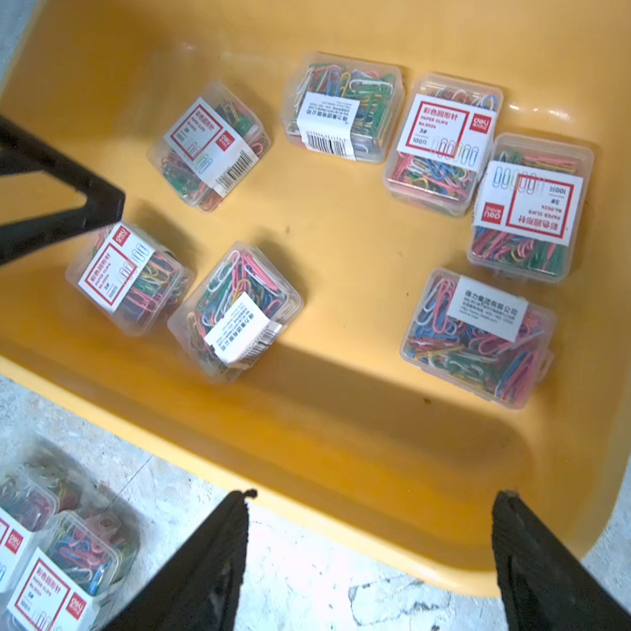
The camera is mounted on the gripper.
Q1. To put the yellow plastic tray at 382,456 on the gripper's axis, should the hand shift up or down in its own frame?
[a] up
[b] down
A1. b

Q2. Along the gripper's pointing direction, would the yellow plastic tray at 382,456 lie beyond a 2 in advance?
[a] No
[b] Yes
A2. b

